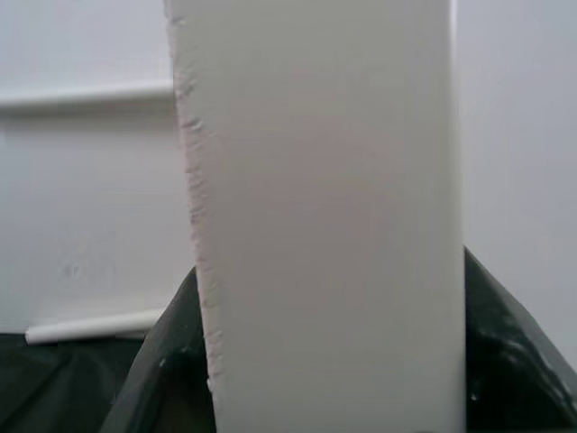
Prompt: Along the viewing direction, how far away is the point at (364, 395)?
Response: The distance from the camera to the point at (364, 395) is 6 cm.

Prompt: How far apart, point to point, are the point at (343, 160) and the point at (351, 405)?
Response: The 3D distance between the point at (343, 160) and the point at (351, 405) comes to 4 cm.

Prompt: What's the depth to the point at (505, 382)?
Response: In camera coordinates, the point at (505, 382) has a depth of 6 cm.

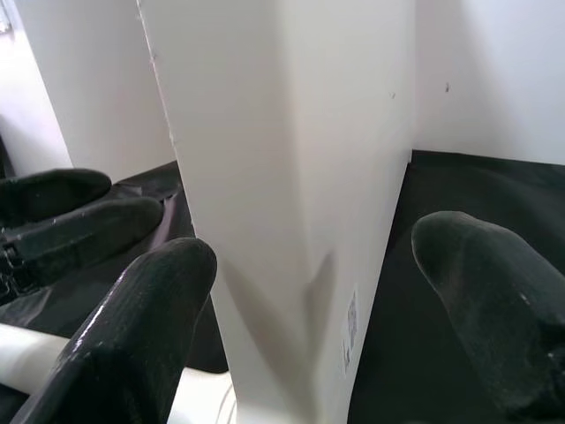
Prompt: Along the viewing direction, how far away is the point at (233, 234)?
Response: The distance from the camera to the point at (233, 234) is 11 cm.

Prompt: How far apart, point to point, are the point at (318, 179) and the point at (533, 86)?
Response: The 3D distance between the point at (318, 179) and the point at (533, 86) comes to 49 cm.

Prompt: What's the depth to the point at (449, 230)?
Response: In camera coordinates, the point at (449, 230) has a depth of 9 cm.

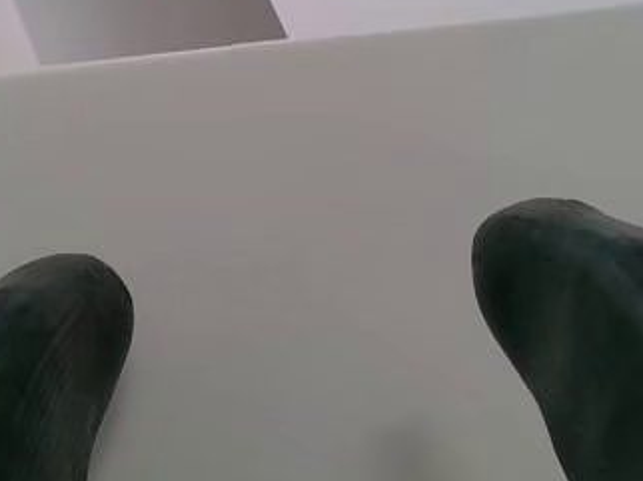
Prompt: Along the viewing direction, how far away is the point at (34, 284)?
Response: The distance from the camera to the point at (34, 284) is 8 cm.

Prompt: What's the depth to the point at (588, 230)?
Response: In camera coordinates, the point at (588, 230) has a depth of 9 cm.

